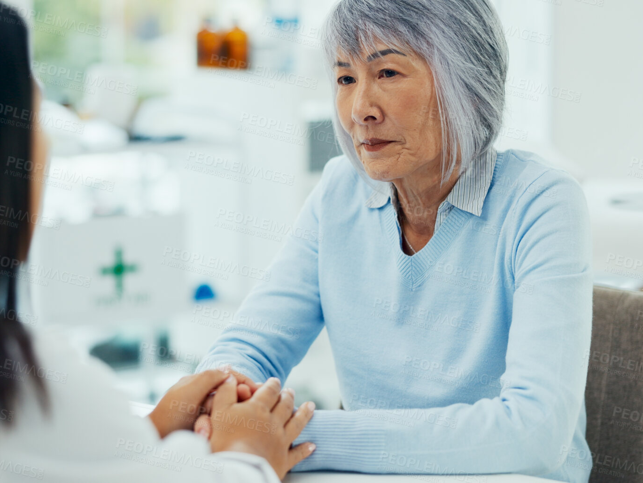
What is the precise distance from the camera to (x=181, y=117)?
288cm

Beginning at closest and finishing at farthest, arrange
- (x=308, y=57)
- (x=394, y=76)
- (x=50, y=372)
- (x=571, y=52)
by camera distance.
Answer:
(x=50, y=372), (x=394, y=76), (x=308, y=57), (x=571, y=52)

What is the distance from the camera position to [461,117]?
3.73ft

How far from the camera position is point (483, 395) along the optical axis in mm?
1131

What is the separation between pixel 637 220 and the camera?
276 cm

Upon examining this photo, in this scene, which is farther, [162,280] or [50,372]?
[162,280]

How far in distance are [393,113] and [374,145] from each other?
64mm

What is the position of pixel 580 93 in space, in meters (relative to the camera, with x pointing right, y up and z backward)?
(1.71, 0.98, -4.79)

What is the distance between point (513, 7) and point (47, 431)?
16.1ft

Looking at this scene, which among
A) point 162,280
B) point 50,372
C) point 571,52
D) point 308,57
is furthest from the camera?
point 571,52

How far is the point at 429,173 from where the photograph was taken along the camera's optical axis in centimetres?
121

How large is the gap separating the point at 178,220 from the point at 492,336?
5.77 ft

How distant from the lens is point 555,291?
1.00 m

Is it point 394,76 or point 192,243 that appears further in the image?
point 192,243

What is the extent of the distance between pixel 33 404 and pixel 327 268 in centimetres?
68

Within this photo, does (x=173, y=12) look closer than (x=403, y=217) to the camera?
No

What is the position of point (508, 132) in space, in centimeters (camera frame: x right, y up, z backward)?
(108, 63, -417)

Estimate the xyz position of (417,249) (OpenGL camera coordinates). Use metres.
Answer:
(0.17, -0.01, -1.25)

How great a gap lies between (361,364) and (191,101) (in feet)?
7.04

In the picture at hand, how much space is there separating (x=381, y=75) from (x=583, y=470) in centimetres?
70

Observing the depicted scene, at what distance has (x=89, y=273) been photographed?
8.26 feet

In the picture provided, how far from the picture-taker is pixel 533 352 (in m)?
0.97

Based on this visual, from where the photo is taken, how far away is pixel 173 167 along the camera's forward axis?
3.02 metres
